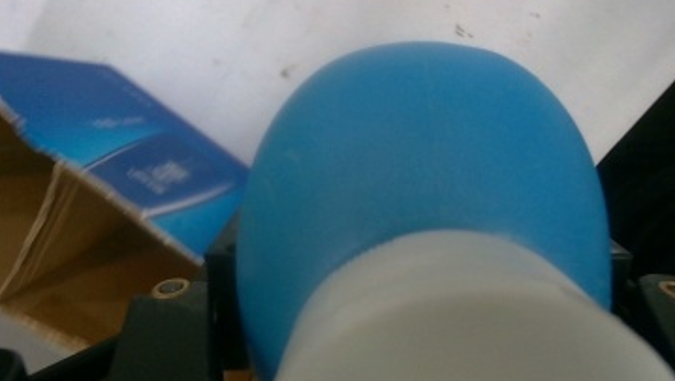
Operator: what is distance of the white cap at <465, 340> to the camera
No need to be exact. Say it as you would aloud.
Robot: fifty-four millimetres
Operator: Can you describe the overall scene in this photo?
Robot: A blue container with a whitish top fills the middle of the view, seen from above between dark gripper parts. To its left is an open cardboard box with a blue printed outside, and behind them is a pale surface with a few dark specks.
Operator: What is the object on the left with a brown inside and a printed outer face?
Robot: It is an open cardboard box.
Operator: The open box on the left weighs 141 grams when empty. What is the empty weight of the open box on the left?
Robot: The open box weighs 141 grams when empty.
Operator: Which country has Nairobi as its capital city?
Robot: Kenya
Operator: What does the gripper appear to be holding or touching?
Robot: A blue bottle with a whitish cap
